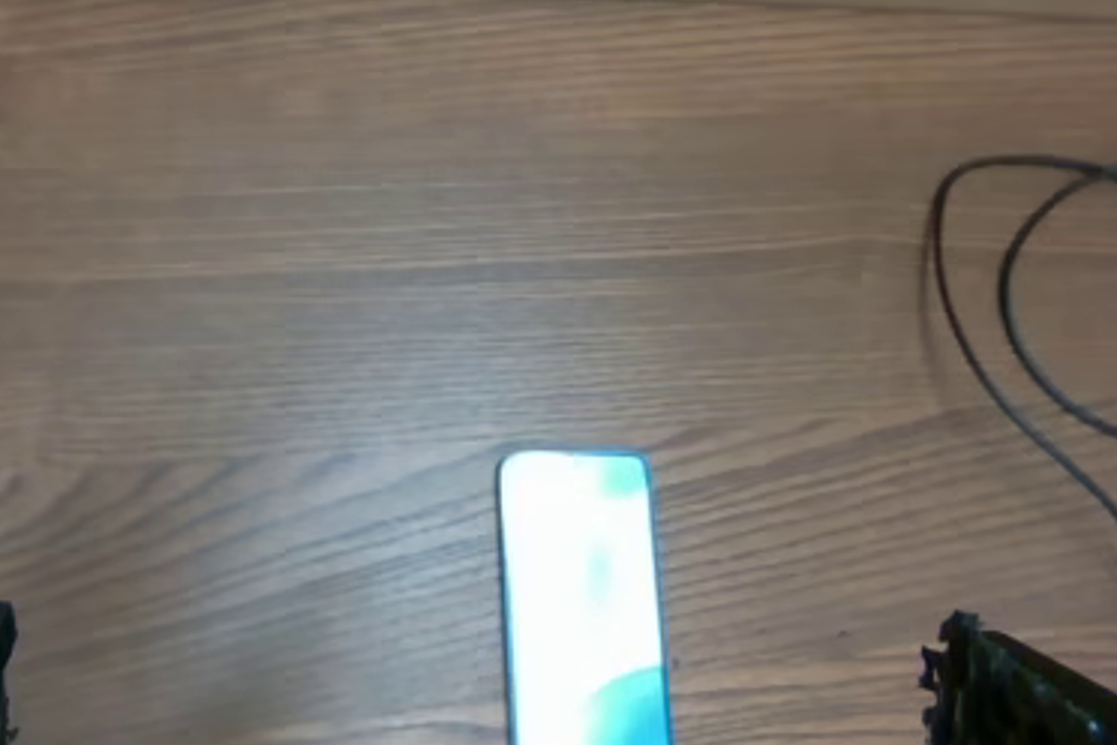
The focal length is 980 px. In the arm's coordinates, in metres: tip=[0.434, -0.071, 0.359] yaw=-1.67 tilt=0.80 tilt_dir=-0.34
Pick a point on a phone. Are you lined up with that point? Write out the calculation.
Phone: pixel (587, 674)
Going straight down, the gripper lands at: (282, 650)
Gap right in the picture ≈ 0.138 m
Gap up in the picture ≈ -0.010 m
Picture right, in the arm's axes = (cos(yaw), sin(yaw)) = (cos(-1.67), sin(-1.67)) = (-0.099, -0.995)
Picture up, in the arm's axes = (-sin(yaw), cos(yaw)) = (0.995, -0.099)
Move = gap right × picture right + gap up × picture up = 0.138 × (-0.099, -0.995) + (-0.010) × (0.995, -0.099) = (-0.024, -0.136) m
Target = tip + move = (0.434, -0.071) + (-0.024, -0.136) = (0.410, -0.207) m
Distance to move = √((-0.024)² + (-0.136)²) = 0.138 m
Lined up (within 0.02 m)? 0.138 ≥ 0.02, so no
